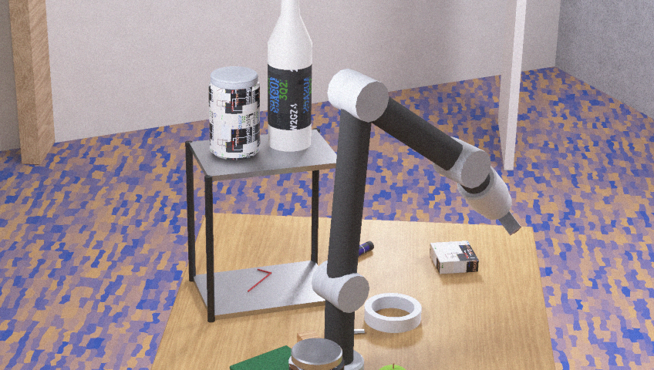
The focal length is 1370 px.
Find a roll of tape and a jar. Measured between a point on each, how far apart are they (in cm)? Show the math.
Roll of tape: at (389, 321), depth ≈ 236.3 cm
Jar: at (234, 112), depth ≈ 231.1 cm
Gap in the image plane ≈ 44.4 cm
Depth gap = 236.3 − 231.1 = 5.2 cm
Total distance = √(gap in the image plane² + depth gap²) = √(44.4² + 5.2²) = 44.7 cm
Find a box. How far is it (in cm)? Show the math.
Location: (453, 257)
Opposite edges: (432, 258), (476, 255)
Apparent size = √((476 − 432)² + (258 − 255)²) = 44 px
Actual size ≈ 8.3 cm
Depth = focal length × actual size / apparent size = 1370 × 8.3 / 44 = 258.4 cm
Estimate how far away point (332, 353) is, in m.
2.052
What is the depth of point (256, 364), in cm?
219.8
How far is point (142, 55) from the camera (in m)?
5.051
